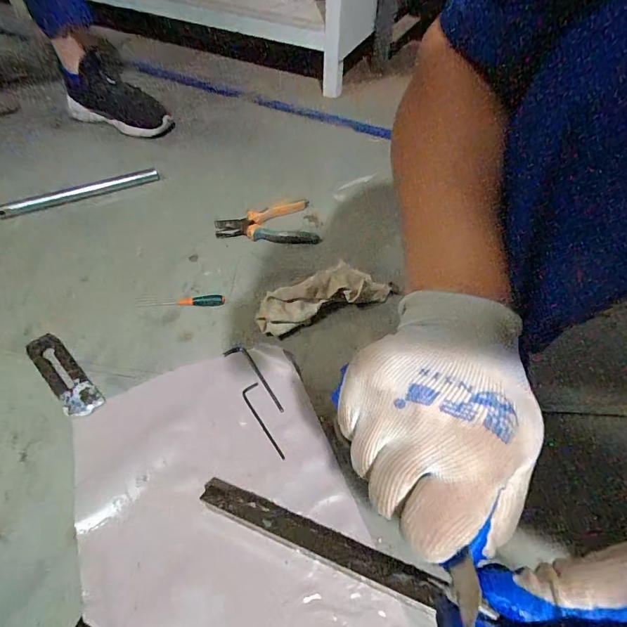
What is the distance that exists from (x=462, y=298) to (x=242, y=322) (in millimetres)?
450

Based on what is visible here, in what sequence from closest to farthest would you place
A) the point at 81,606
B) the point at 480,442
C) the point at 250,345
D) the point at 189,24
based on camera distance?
the point at 480,442
the point at 81,606
the point at 250,345
the point at 189,24

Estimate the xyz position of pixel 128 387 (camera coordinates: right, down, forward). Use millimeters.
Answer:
(-258, 103, 556)

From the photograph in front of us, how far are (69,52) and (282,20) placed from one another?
485 mm

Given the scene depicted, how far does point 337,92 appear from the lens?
111.0 centimetres

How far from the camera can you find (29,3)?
0.822 m

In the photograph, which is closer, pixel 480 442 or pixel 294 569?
pixel 480 442

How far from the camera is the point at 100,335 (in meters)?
0.612

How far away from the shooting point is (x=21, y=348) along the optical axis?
1.920ft

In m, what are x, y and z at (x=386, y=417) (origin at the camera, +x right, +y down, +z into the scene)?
(0.035, 0.050, 0.191)

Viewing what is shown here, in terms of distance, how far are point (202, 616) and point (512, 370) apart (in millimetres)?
408

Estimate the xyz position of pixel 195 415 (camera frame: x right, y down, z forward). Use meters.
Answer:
(-0.156, 0.136, 0.530)

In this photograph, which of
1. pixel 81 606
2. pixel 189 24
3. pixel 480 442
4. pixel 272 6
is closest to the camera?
pixel 480 442

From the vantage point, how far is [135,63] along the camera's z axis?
110.5 cm

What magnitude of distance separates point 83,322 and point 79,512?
11.34 inches

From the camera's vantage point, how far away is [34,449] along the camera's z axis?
50.4 centimetres

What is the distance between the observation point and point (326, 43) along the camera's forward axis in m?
0.991

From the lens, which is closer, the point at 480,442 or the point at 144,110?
the point at 480,442

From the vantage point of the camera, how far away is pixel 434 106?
0.331 m

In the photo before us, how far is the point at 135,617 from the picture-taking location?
0.403m

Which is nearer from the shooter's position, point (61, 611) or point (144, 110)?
point (61, 611)

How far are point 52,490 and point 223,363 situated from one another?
248 millimetres

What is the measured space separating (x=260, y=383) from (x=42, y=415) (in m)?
0.288
